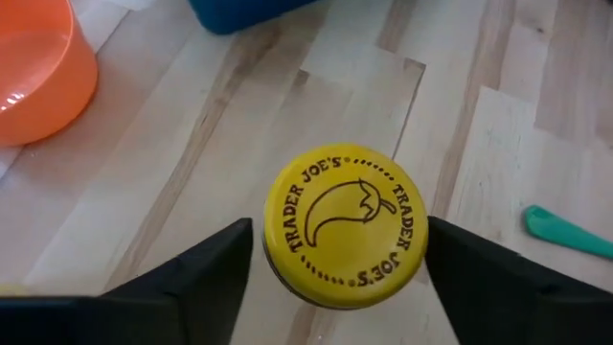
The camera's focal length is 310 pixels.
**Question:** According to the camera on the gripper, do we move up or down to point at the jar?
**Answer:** up

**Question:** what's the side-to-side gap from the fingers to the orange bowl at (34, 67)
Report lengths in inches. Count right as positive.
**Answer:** -8.1

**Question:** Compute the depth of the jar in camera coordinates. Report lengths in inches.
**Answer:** 3.4

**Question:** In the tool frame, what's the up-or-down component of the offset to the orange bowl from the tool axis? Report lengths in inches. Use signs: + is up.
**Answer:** 2.1

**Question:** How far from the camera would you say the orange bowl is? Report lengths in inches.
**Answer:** 8.6

